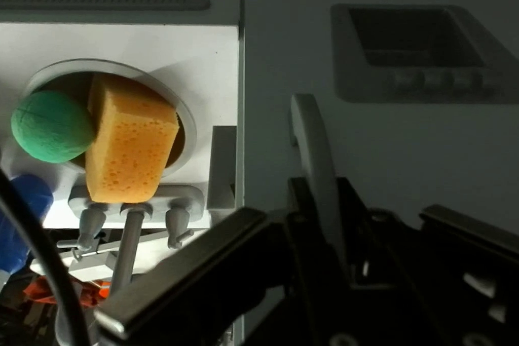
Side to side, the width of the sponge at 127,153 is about 6.7cm.
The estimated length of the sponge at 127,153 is 11.7cm.
